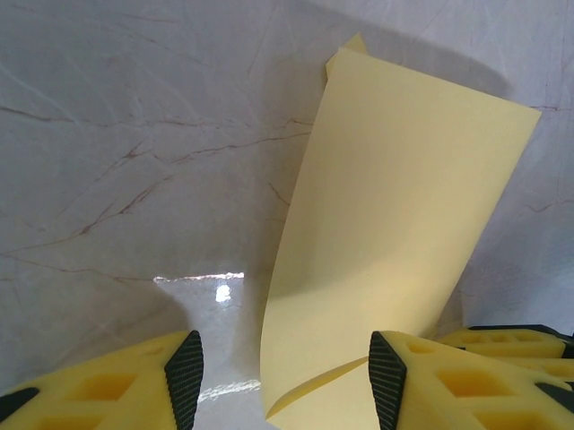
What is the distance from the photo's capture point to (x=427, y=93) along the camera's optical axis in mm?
107

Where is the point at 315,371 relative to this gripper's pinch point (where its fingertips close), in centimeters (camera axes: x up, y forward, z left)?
(-2.1, 3.4, -1.1)

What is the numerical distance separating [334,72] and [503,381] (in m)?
0.077

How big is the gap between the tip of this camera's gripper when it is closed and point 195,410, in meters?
0.027

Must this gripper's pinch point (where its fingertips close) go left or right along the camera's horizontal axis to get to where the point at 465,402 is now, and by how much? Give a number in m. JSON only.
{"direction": "right", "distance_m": 0.029}

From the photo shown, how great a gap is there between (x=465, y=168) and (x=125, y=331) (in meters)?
0.125

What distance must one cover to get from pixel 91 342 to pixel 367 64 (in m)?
0.099

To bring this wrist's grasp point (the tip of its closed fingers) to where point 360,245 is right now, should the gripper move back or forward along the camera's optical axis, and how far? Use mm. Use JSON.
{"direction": "forward", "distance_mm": 22}

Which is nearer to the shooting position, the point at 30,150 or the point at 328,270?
the point at 30,150

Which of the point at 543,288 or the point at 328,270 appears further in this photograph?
the point at 543,288

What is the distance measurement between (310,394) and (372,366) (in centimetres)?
5.2

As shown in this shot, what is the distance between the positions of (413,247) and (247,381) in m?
0.076

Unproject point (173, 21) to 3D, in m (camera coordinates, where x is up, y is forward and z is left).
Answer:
(0.038, 0.068, 0.021)

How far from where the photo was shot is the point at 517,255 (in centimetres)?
18.4

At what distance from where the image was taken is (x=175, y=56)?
0.232 ft

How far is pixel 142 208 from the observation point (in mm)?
78

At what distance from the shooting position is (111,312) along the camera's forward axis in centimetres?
8.3

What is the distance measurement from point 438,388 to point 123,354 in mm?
63

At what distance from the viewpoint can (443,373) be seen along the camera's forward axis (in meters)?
0.069

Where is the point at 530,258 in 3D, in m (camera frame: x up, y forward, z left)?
(-0.023, 0.193, -0.138)

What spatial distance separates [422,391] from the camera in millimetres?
61

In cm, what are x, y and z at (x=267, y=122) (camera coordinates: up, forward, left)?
(2.3, 8.6, 0.3)

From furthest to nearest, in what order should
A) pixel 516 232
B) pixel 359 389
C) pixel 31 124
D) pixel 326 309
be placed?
pixel 516 232 > pixel 359 389 > pixel 326 309 > pixel 31 124

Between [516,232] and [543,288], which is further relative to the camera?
[543,288]

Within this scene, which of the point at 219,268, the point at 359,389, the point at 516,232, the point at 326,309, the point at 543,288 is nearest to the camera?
the point at 219,268

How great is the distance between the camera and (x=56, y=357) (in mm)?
80

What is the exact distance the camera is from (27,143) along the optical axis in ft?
0.208
